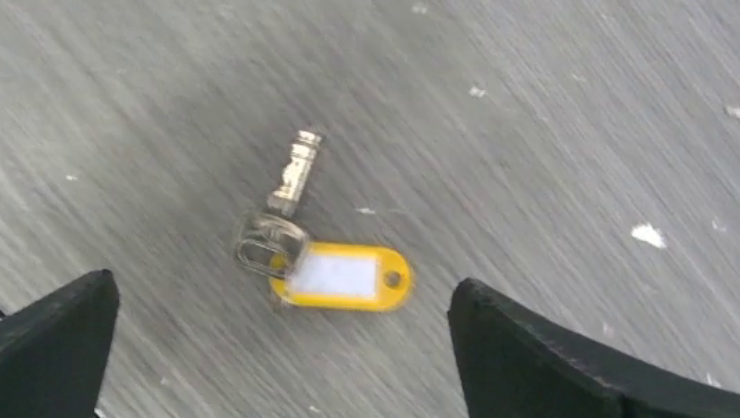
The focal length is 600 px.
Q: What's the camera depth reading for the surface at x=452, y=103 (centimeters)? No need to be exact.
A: 21
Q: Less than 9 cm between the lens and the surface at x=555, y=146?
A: No
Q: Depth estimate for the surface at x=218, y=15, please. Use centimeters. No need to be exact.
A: 19
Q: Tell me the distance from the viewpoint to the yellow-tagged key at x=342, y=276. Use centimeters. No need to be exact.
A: 21
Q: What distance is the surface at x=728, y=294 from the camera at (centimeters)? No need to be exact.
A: 24
